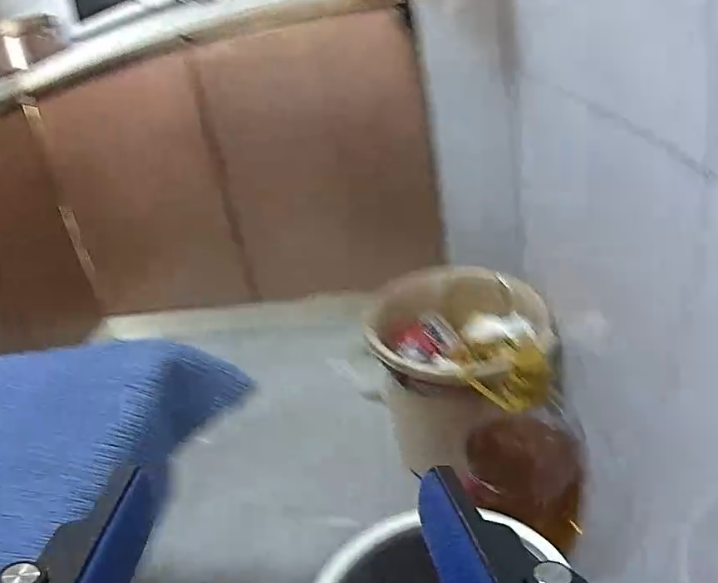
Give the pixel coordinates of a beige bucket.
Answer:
(461, 340)

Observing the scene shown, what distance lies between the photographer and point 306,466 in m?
0.882

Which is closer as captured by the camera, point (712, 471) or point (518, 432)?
point (712, 471)

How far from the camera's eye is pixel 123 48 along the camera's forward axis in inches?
36.68

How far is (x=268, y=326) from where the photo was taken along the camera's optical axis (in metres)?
1.267

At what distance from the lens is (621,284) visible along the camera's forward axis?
1.421 ft

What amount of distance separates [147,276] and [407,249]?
25.64 inches

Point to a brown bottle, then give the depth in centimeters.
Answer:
(528, 472), 55.8 centimeters

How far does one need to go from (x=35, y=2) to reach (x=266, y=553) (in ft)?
6.010

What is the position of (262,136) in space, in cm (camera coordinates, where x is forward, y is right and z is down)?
(103.0, -19.6, -33.0)

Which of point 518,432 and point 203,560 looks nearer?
point 518,432

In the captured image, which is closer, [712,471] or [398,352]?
[712,471]

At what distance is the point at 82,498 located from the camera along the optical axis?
274 mm

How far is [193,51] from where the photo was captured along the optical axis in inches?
37.00

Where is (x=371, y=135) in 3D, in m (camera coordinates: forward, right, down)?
(1.016, 0.032, -0.319)

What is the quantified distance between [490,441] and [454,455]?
0.136 meters

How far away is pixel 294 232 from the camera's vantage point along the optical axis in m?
1.140

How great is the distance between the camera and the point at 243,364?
1179mm

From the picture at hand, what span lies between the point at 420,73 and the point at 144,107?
1.933 feet
